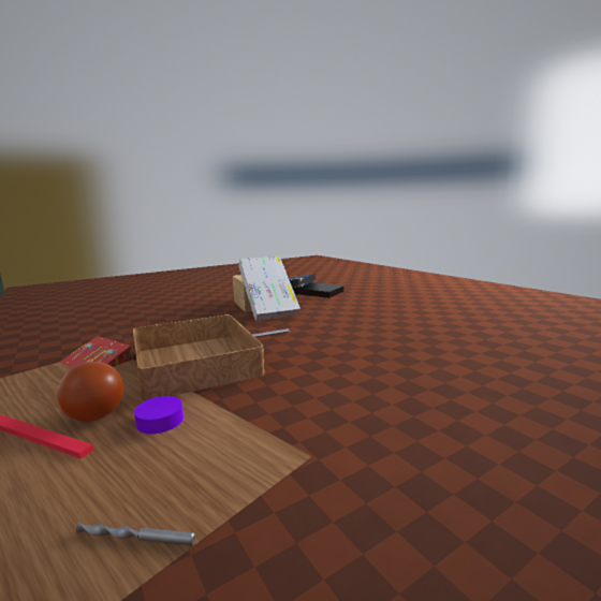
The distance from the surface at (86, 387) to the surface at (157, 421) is 7 centimeters.
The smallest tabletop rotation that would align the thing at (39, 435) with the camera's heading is 66 deg.
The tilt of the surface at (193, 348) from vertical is 89 deg.
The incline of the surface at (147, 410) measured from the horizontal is 0 deg.
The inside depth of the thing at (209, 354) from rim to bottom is 4 centimeters.
